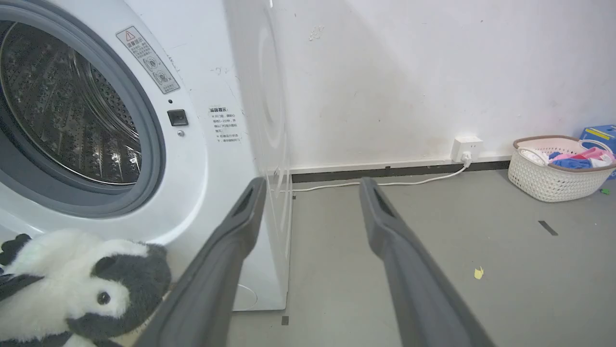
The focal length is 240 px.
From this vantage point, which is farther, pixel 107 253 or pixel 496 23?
pixel 496 23

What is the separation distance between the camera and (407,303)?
0.063 meters

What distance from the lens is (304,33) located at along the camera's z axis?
72.2cm

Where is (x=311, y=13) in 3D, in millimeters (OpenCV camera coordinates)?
(13, -470, 695)

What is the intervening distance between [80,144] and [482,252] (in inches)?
40.62

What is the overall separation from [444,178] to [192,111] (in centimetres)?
96.8

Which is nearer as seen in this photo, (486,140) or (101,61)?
(101,61)

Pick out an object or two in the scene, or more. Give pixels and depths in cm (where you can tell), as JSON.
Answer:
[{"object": "blue box", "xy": [599, 135]}, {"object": "drum", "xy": [62, 116], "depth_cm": 46.0}, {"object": "panda plush", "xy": [72, 289], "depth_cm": 26.2}, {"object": "wall socket", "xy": [466, 148], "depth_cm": 89.4}]

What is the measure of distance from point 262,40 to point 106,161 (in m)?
0.422

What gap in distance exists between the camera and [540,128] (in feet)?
2.894

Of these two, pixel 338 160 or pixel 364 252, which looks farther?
pixel 338 160

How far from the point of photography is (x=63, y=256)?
0.273 metres

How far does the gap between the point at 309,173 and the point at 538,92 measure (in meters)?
0.889

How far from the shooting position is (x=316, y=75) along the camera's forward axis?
2.570ft

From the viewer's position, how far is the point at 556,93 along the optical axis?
813mm

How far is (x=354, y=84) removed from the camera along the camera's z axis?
0.794 meters

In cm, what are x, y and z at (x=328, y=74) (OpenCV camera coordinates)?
(7.2, -32.0, 78.1)

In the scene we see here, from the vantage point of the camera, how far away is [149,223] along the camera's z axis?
41.5 cm
